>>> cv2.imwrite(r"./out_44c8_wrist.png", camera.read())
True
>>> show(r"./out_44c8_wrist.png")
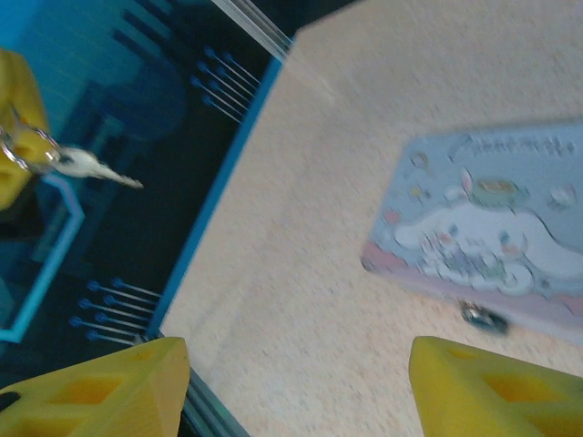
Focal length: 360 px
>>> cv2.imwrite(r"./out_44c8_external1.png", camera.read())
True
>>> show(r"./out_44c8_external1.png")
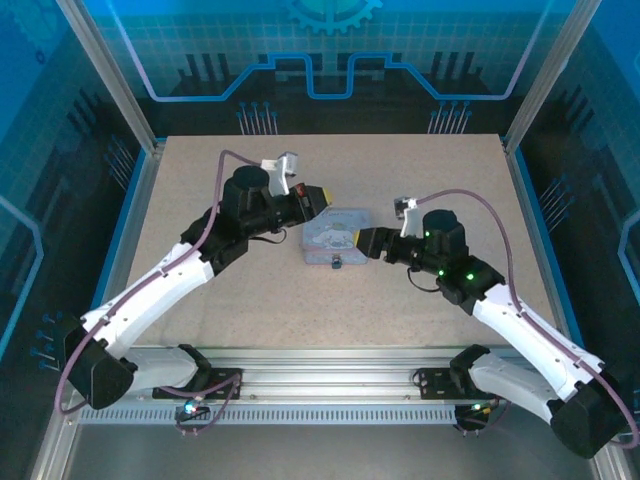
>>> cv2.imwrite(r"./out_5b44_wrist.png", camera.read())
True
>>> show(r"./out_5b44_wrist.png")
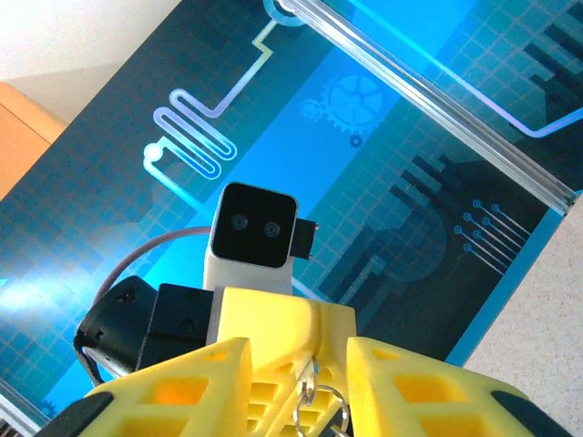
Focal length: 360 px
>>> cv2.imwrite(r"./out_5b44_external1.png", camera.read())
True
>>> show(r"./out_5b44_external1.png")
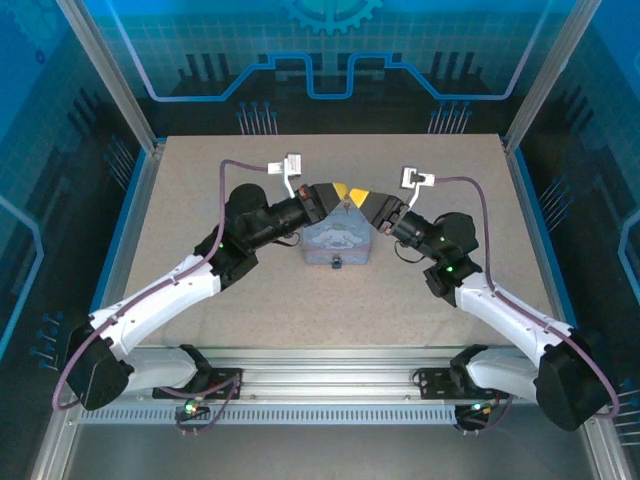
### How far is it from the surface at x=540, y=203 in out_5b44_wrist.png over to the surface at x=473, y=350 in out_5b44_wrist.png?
37.5 cm.

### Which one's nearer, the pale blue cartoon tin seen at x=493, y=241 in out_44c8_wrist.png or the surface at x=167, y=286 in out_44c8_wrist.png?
The pale blue cartoon tin seen at x=493, y=241 in out_44c8_wrist.png.

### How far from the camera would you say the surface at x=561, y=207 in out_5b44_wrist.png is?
76.8 cm.

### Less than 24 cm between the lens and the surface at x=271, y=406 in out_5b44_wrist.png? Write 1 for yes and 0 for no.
1

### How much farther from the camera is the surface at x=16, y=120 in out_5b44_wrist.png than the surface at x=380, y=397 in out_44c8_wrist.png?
132.7 cm.

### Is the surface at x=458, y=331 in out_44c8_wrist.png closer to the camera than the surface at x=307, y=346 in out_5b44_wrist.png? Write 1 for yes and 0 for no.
0

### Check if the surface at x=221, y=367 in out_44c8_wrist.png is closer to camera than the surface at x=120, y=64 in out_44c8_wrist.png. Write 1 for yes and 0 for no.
1

